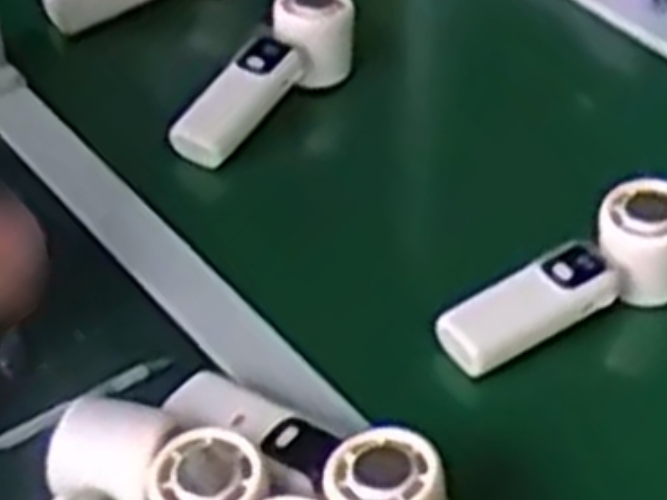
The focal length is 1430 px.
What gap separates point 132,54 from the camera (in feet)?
3.672

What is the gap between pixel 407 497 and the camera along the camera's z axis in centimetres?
66.5

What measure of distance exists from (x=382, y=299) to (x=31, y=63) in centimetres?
32.8

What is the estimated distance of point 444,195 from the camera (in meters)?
1.178

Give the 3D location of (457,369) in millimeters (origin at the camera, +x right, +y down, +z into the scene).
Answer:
(72, 70, 831)

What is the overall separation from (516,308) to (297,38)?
0.284 m

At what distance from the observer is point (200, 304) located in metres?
1.169

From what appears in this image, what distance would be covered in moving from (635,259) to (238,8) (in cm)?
45.7

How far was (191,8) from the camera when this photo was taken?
1136mm

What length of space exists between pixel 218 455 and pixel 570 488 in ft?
0.975

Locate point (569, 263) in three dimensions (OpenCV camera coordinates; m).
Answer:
(0.136, 0.008, 0.822)

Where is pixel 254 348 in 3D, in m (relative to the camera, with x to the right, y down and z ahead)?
(-0.068, 0.084, 1.231)

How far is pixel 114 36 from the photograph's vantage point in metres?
1.109

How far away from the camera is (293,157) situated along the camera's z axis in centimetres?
101.5

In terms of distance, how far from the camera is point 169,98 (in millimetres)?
1069

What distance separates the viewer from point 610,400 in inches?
34.85

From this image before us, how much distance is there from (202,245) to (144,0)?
0.737ft

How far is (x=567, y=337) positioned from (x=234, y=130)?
0.277 metres
